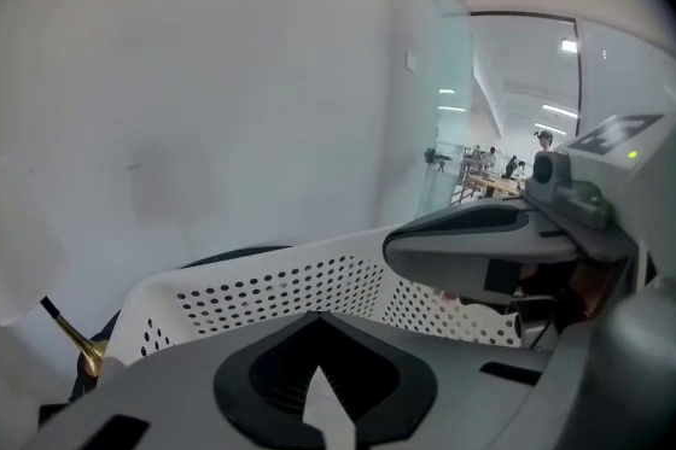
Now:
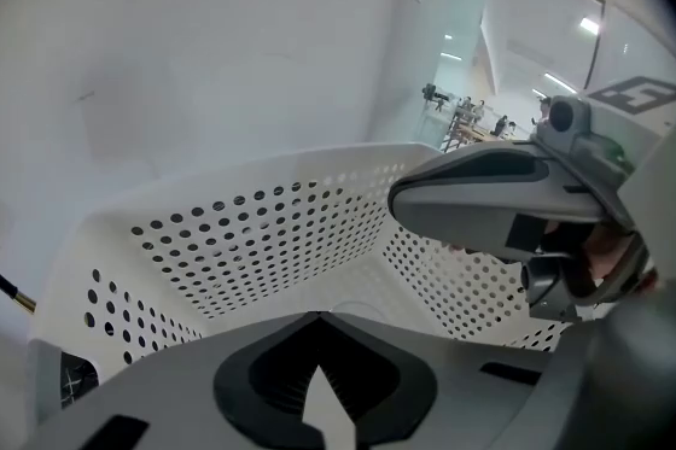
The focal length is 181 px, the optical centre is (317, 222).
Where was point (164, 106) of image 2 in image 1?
[199, 187]
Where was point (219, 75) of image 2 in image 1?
[243, 163]
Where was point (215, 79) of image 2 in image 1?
[240, 166]
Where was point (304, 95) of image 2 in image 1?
[315, 176]
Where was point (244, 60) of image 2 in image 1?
[264, 151]
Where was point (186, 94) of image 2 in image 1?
[217, 178]
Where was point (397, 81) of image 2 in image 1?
[399, 150]
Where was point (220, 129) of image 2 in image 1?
[244, 207]
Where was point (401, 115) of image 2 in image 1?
[407, 180]
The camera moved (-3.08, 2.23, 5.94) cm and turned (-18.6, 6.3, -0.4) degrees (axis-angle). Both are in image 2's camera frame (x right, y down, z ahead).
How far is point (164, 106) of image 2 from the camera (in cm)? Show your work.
Same point in image 1: (199, 187)
Lens distortion: too large to triangulate
Depth by eye ≈ 26.8 cm
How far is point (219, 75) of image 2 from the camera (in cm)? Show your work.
Same point in image 1: (243, 163)
Lens distortion: too large to triangulate
Depth by eye ≈ 30.0 cm
